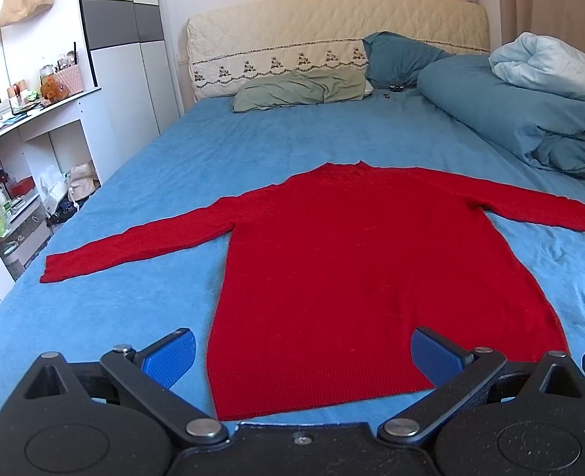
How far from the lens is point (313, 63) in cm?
169.6

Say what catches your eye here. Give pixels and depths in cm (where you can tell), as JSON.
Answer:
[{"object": "shelves", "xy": [14, 153]}, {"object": "bed", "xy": [126, 302], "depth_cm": 42.1}, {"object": "pale blue blanket", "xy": [553, 65], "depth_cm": 61.3}, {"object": "headboard", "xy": [261, 36], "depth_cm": 165.3}]

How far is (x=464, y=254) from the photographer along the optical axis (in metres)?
0.403

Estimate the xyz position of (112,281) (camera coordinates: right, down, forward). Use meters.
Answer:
(-0.281, 0.064, 0.465)

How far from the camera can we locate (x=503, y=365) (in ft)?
0.256

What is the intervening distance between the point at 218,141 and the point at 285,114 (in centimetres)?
35.3

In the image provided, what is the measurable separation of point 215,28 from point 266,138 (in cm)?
116.4

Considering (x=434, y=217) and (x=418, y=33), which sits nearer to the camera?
(x=434, y=217)

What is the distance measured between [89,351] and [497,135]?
39.65 inches

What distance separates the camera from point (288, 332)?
1.099 ft

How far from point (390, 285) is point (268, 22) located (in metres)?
1.804

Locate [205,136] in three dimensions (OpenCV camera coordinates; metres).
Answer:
(-0.318, -0.371, 1.157)

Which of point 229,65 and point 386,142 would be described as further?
point 229,65

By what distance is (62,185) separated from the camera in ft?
3.718

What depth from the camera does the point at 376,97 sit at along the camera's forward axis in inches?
55.41

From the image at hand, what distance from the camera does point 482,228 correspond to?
1.467ft

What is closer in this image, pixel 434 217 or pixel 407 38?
pixel 434 217

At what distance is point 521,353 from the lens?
259mm
